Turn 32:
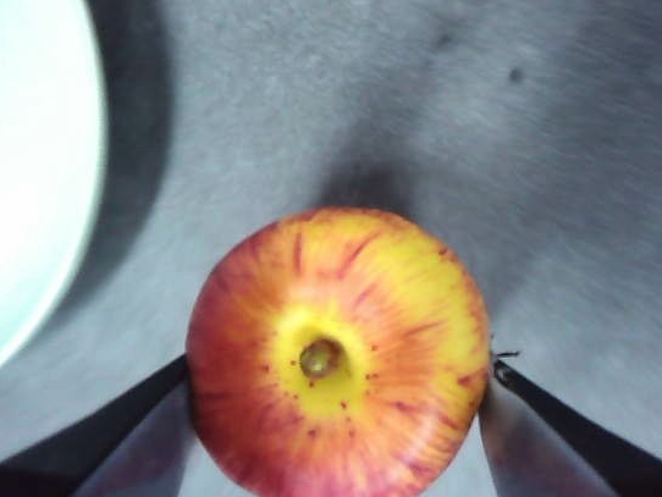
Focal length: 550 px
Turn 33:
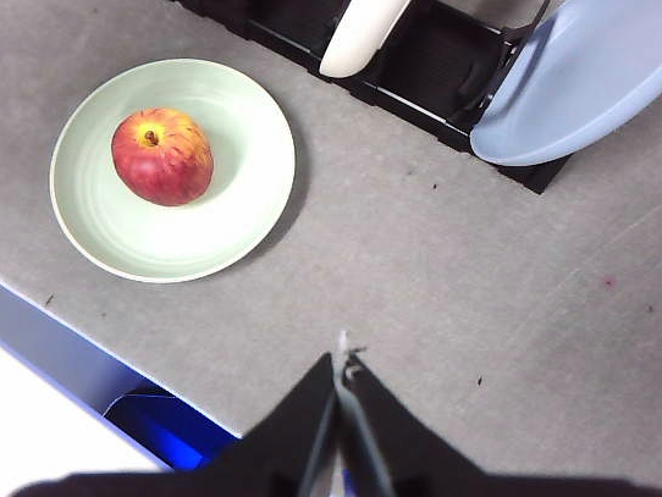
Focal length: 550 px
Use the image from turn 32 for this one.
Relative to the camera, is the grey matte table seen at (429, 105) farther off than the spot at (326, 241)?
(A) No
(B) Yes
B
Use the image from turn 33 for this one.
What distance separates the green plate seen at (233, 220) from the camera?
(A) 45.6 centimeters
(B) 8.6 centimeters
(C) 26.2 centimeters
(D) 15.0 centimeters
A
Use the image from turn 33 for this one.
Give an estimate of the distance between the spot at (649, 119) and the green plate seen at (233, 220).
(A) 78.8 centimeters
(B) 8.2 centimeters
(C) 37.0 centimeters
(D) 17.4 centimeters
C
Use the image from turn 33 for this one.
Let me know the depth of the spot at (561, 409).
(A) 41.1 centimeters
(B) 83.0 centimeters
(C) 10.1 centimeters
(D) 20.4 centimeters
A
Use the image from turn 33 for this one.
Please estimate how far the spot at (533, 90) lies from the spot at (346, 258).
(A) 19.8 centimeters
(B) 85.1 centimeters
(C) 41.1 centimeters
A
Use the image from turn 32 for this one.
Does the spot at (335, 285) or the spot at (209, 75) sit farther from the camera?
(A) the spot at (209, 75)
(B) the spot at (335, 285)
A
